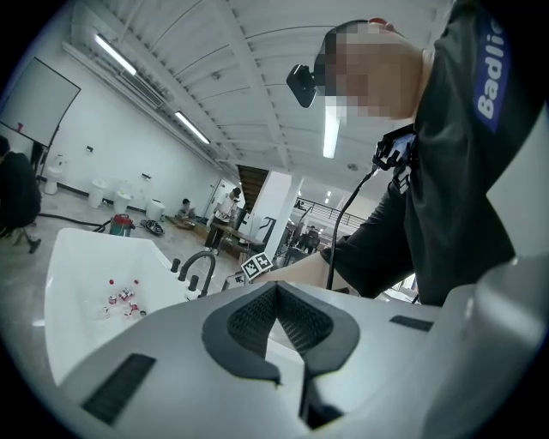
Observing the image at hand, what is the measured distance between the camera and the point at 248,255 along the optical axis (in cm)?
314.1

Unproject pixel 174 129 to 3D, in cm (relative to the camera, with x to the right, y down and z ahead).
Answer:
(-291.4, -262.3, 273.3)

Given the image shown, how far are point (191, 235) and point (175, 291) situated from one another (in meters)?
3.494

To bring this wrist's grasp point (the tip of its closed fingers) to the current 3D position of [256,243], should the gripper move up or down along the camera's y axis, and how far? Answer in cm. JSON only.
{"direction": "down", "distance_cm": 41.2}

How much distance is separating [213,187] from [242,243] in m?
3.330

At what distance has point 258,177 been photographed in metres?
4.422

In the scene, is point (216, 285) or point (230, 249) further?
point (230, 249)

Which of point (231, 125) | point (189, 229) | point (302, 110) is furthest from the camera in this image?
point (189, 229)

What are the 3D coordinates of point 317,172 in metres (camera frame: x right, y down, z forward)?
(1.125, -1.225, 3.207)

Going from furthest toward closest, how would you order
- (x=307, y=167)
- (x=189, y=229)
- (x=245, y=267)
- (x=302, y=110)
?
(x=189, y=229)
(x=307, y=167)
(x=302, y=110)
(x=245, y=267)

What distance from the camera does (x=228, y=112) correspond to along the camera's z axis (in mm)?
2218

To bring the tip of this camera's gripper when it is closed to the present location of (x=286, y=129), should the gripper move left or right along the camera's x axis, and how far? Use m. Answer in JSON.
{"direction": "right", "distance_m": 0.227}

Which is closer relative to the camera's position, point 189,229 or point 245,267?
point 245,267

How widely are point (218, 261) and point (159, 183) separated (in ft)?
10.766

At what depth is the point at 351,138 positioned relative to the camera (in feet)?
5.908

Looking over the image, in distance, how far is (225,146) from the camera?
3335 millimetres

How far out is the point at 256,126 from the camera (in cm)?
244.1

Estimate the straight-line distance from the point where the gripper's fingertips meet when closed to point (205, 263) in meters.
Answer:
2.658

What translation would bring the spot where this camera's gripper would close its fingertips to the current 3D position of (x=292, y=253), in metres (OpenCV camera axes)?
(0.370, 0.673, 2.561)

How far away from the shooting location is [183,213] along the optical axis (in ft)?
13.617

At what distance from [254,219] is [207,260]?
171.8 centimetres

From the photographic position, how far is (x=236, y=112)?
2.171 m

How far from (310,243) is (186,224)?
13.217 ft

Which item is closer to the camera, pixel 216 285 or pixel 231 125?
pixel 216 285

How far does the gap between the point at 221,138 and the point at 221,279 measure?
357.1 cm

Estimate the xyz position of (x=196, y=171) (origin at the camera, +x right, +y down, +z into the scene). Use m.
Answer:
(-3.016, -1.830, 4.396)

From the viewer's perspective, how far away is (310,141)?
234.1 cm
